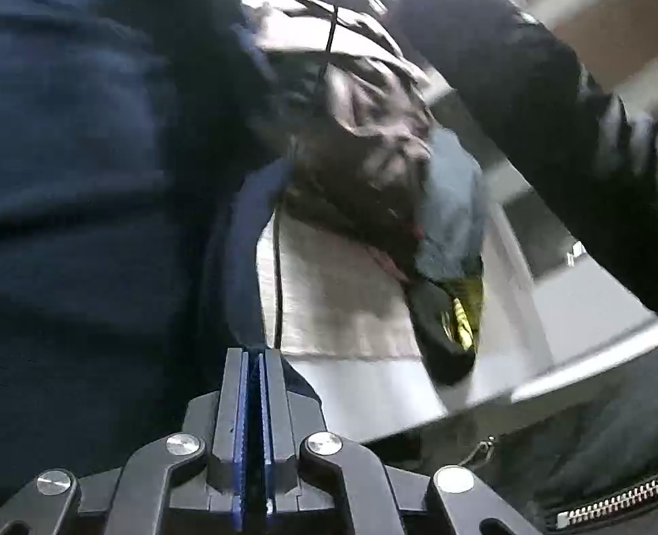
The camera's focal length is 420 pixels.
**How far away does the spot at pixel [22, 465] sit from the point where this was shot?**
about 124 mm

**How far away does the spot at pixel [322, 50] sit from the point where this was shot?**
about 355 mm

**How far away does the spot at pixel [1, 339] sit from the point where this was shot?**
about 138 mm

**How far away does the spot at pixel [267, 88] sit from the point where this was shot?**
about 251 mm

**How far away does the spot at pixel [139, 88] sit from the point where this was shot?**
about 245 mm

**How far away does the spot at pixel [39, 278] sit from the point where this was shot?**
about 162 mm

